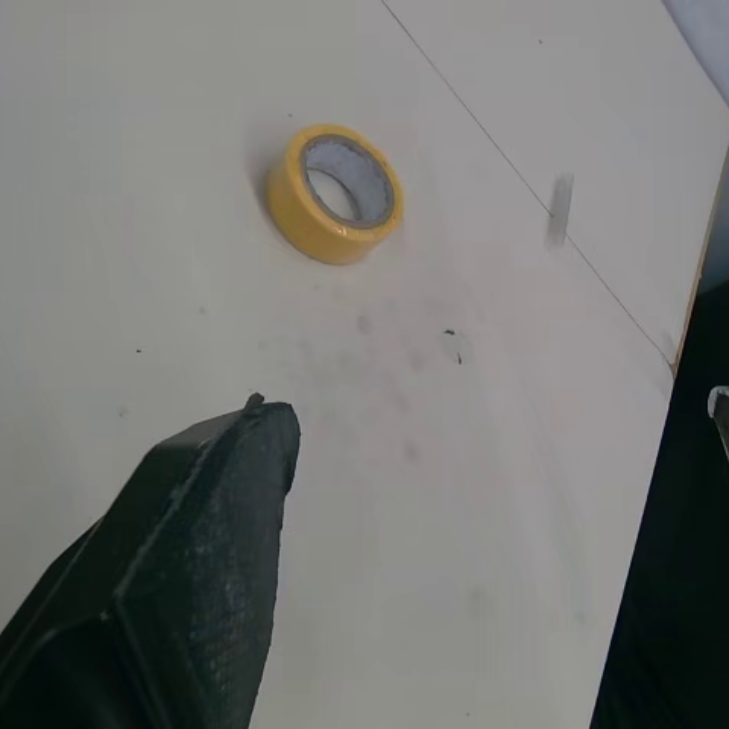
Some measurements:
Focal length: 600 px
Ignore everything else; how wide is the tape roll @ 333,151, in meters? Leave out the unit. 0.041
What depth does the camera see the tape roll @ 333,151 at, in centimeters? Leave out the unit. 21.4
